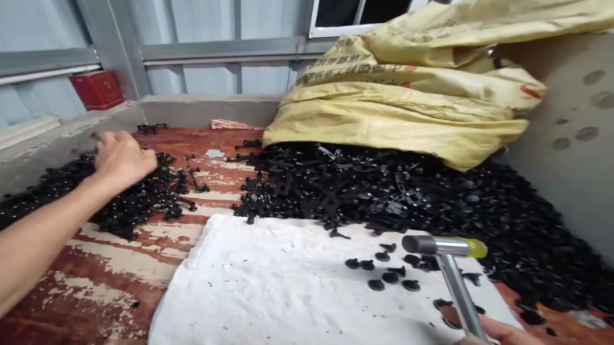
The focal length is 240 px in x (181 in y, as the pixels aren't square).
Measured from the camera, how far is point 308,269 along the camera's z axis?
0.319m

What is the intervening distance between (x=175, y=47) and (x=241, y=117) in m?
0.382

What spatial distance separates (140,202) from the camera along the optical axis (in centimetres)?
36.5

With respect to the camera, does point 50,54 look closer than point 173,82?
Yes

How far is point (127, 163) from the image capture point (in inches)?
9.85

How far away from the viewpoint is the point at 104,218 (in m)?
0.309

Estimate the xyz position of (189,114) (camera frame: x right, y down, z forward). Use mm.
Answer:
(-393, -272, 780)

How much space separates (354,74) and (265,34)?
0.412m

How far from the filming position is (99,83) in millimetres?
591

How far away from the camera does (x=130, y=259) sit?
0.286 metres

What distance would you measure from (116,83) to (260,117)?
0.502 m

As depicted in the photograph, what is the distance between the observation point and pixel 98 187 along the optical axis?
0.680 feet

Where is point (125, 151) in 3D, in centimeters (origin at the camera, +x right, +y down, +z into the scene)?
(-22.6, -3.9, 26.2)

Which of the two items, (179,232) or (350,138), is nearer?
(179,232)

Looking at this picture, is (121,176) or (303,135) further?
(303,135)

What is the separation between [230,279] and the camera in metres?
0.279

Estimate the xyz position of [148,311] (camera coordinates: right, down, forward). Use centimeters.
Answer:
(-17.5, 21.5, 23.1)

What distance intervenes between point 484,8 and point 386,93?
0.279m

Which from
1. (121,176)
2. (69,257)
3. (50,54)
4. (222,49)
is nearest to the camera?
(121,176)

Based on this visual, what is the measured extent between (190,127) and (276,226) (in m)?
0.628

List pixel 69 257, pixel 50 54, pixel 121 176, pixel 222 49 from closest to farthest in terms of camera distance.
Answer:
pixel 121 176
pixel 69 257
pixel 50 54
pixel 222 49

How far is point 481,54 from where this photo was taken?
0.563m

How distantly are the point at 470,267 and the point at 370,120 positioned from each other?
0.322m
